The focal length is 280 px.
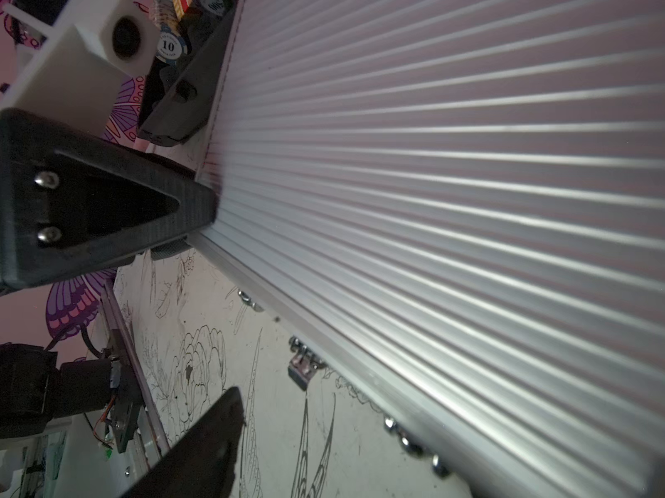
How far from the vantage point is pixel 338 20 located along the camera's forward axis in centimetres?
9.9

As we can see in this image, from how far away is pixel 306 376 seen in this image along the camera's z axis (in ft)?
0.546

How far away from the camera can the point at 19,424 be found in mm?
337

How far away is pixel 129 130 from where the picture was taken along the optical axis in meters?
0.625

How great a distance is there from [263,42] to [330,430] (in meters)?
0.183

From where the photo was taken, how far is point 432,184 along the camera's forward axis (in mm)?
64

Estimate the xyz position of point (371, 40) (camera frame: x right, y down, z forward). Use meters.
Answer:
(0.013, -0.061, 0.086)

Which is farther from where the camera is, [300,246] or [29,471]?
[29,471]

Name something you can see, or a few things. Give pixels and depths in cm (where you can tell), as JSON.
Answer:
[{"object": "silver ribbed poker set case", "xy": [474, 194]}, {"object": "chrome latches", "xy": [302, 371], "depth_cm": 17.0}]

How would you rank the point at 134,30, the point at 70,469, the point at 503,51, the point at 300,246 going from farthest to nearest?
the point at 70,469, the point at 134,30, the point at 300,246, the point at 503,51

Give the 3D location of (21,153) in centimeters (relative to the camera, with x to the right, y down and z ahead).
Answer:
(-12.0, -3.4, 11.5)

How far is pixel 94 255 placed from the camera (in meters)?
0.126

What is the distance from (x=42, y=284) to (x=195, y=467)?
106mm

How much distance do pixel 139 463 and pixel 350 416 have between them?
334mm

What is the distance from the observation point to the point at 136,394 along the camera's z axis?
1.200 feet

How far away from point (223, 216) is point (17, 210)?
0.243 ft

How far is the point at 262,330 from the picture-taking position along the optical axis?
0.673 feet

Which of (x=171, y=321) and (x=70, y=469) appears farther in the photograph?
(x=70, y=469)
